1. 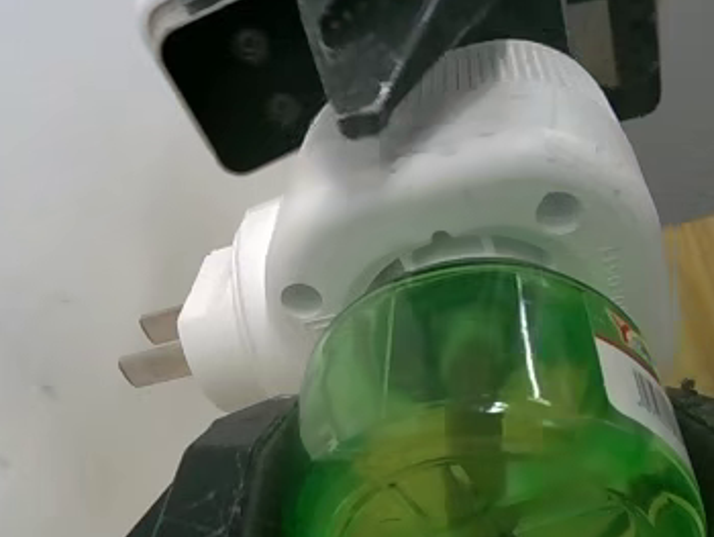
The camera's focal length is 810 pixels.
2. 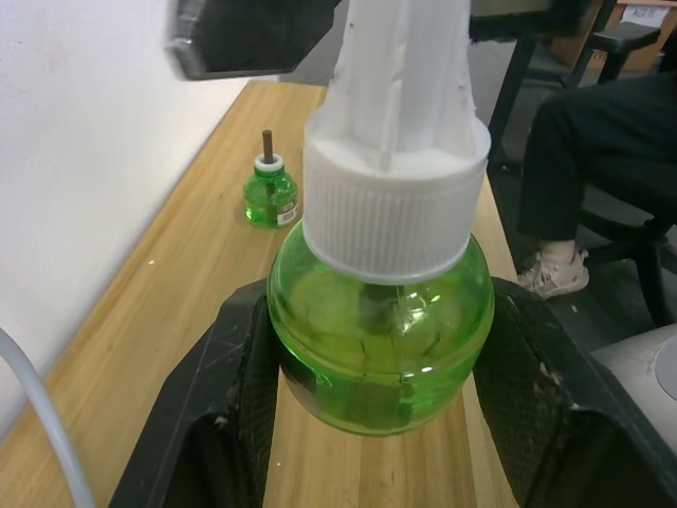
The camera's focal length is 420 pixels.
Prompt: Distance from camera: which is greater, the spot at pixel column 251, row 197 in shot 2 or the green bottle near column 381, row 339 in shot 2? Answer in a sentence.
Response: Given the spot at pixel column 251, row 197 in shot 2 and the green bottle near column 381, row 339 in shot 2, the farther one from the lens is the spot at pixel column 251, row 197 in shot 2.

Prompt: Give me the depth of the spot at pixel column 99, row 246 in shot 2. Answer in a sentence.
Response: In camera coordinates, the spot at pixel column 99, row 246 in shot 2 has a depth of 27.7 cm.

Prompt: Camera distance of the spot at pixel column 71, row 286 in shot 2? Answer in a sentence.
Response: The distance between the lens and the spot at pixel column 71, row 286 in shot 2 is 25.4 cm.

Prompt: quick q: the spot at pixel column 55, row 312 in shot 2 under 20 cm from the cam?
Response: no

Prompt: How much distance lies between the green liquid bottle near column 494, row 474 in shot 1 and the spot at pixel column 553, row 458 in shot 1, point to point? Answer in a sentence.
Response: Between the green liquid bottle near column 494, row 474 in shot 1 and the spot at pixel column 553, row 458 in shot 1, the distance is 0.6 cm.

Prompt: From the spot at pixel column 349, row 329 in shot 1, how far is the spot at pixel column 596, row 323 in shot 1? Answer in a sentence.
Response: In the real scene, the spot at pixel column 349, row 329 in shot 1 and the spot at pixel column 596, row 323 in shot 1 are separated by 2.7 cm, point to point.

